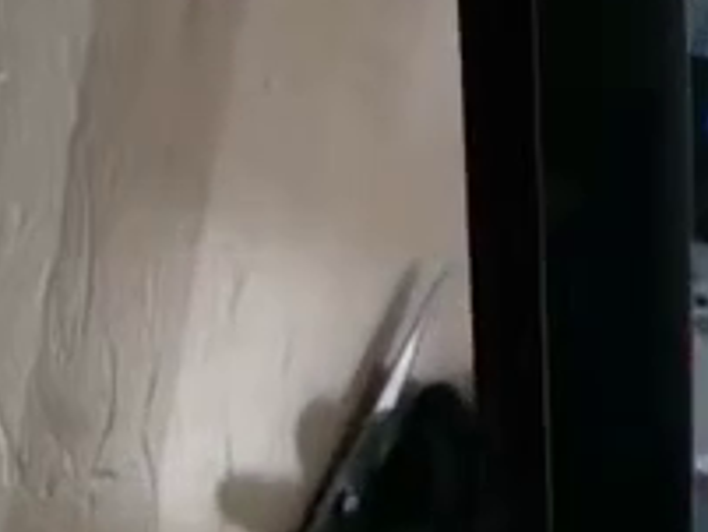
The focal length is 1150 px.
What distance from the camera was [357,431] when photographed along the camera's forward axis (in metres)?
0.35

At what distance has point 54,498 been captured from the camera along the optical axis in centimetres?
23.1

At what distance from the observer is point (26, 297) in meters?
0.21

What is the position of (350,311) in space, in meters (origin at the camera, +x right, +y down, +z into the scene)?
(0.000, 0.013, 0.325)

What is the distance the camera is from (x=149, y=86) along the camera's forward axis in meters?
0.23

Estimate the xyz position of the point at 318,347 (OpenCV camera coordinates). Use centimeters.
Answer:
(-0.8, 2.2, 31.3)

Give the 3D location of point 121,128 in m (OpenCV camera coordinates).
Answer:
(-0.043, -0.026, 0.227)

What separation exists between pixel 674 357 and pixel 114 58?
16.7 centimetres

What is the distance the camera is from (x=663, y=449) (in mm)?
74

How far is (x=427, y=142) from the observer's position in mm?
344

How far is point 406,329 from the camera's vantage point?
14.19 inches

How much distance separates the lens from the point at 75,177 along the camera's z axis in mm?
219

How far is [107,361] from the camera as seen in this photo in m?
0.24

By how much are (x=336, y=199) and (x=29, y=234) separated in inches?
4.22
